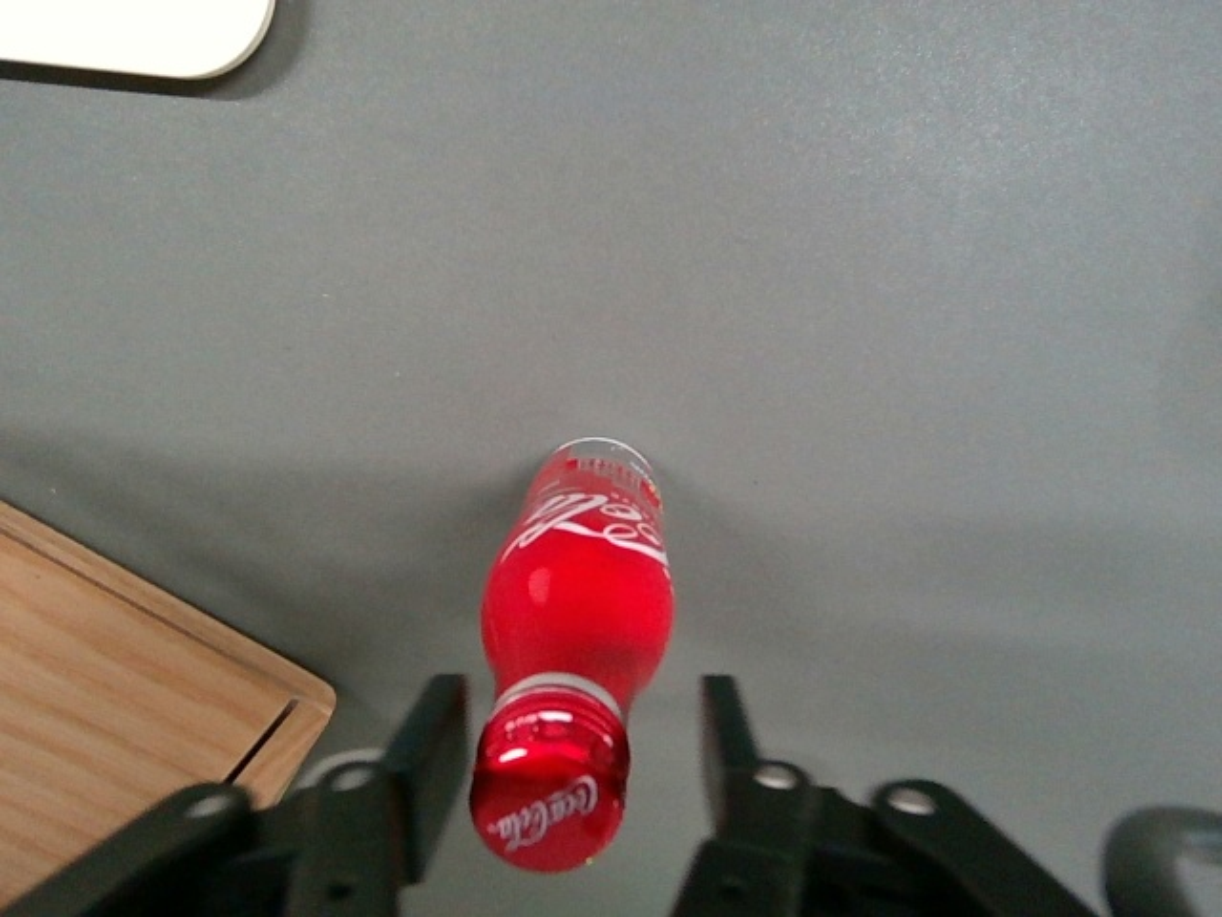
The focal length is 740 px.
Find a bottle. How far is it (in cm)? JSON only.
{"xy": [579, 600], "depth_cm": 17.1}
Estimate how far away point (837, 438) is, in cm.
30.0
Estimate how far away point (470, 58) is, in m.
0.27
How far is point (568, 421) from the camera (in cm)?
29.7
